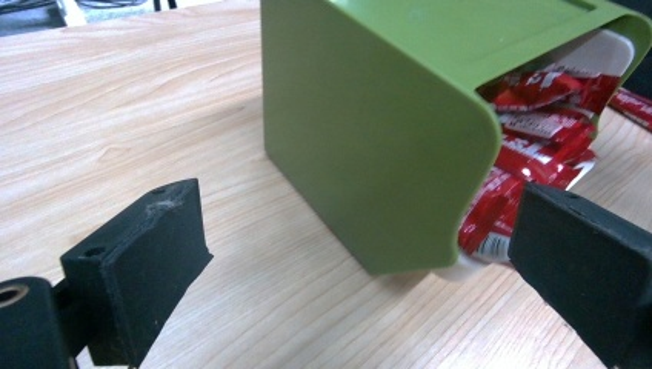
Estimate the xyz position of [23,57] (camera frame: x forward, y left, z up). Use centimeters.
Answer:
(28.9, 26.3, 11.1)

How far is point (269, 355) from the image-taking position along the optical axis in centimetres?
16.5

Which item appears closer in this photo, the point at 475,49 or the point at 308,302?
the point at 475,49

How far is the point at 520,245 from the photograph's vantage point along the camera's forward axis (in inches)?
3.26

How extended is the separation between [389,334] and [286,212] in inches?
3.76

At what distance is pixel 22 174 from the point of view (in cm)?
21.4

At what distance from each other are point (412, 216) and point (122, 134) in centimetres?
22.1

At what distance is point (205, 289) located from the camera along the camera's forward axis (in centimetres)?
18.2

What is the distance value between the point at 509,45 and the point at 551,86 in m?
0.06

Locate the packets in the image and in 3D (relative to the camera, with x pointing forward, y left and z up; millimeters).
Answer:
[538,131], at (173, -111, 28)

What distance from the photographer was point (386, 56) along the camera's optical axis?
11.8 cm

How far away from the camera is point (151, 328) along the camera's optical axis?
0.224 feet

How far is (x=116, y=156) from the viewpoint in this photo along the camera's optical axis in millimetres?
233

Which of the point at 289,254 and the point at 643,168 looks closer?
the point at 289,254

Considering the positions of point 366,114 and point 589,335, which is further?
point 366,114

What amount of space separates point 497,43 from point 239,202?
168mm

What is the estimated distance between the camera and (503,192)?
13.7cm

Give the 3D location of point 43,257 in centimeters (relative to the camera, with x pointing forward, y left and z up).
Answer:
(18.3, 15.6, -4.0)
